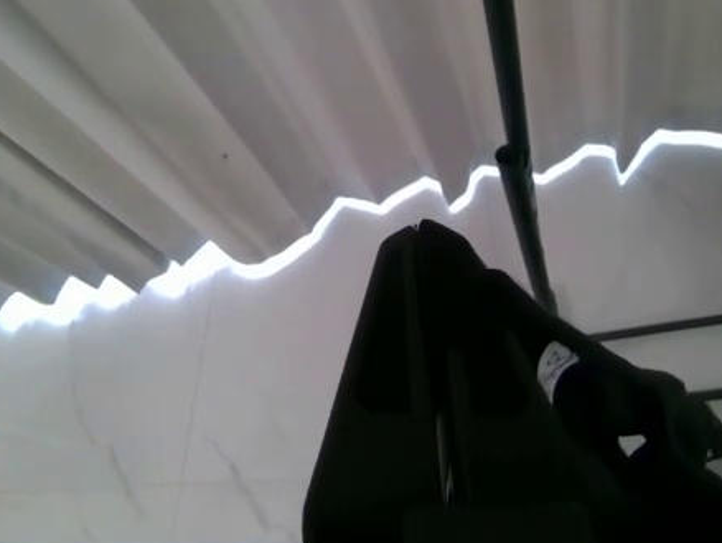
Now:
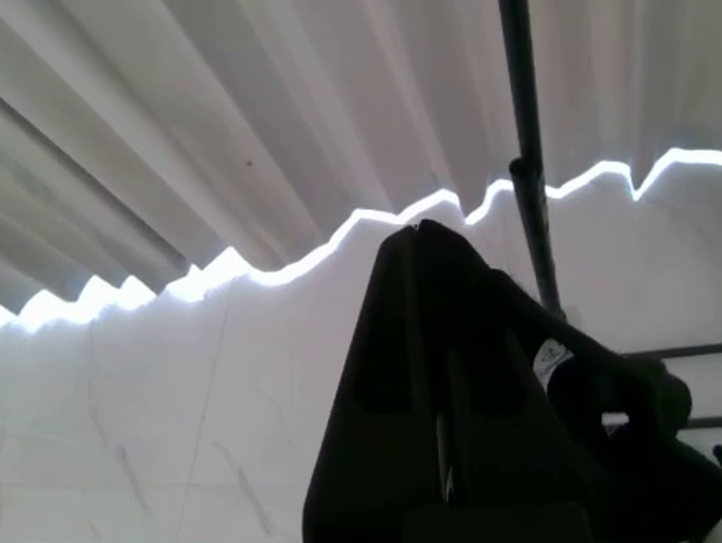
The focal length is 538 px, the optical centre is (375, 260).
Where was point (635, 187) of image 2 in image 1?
[621, 169]
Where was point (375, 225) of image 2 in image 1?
[357, 214]
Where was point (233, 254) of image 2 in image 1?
[213, 249]
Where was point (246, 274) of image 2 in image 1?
[228, 268]
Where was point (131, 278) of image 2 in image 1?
[109, 277]
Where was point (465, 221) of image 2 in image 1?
[449, 210]
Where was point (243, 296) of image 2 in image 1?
[226, 290]
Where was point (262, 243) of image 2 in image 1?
[243, 236]
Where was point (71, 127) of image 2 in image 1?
[38, 124]
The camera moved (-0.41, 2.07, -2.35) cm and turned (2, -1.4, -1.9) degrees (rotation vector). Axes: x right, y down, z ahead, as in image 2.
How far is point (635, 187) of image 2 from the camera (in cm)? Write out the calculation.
In image 1: (621, 169)
Lens distortion: small
Without the rotation = (621, 169) rotated by (-2, 1.4, 1.9) degrees = (638, 196)
Shift in y = 196 − 187 = 9 px, too small to triangulate
Depth by eye ≈ 125.4 cm
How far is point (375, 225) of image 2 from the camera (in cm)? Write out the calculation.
In image 1: (357, 214)
Lens distortion: small
Without the rotation = (357, 214) rotated by (-2, 1.4, 1.9) degrees = (371, 233)
Shift in y = 233 − 225 = 8 px, too small to triangulate
Depth by eye ≈ 142.9 cm
